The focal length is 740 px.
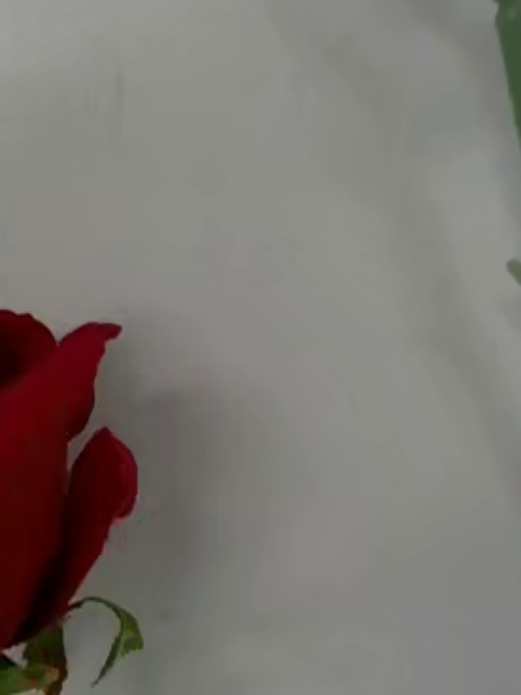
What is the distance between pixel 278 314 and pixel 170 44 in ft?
0.193

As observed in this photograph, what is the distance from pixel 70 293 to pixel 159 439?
3.5 cm

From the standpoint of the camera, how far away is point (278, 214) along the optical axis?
0.154 metres

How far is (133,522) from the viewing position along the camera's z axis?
15.4cm

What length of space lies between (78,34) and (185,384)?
0.244 ft

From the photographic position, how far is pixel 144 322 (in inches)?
6.01

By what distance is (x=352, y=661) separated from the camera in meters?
0.159

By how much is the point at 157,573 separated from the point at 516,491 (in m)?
0.078

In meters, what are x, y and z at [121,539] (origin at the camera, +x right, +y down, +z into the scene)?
(-0.029, 0.041, 0.154)

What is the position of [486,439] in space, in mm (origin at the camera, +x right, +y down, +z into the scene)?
(47, 19, 159)

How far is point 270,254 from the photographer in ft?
0.505

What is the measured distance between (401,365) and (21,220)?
84 millimetres

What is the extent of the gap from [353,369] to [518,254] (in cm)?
4.2

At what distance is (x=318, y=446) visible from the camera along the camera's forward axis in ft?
0.513

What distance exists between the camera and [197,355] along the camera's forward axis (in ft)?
0.504

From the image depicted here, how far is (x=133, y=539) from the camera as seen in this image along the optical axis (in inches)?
6.08

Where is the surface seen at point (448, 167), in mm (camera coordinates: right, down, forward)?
(38, -37, 156)

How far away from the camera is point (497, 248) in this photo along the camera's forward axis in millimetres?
157
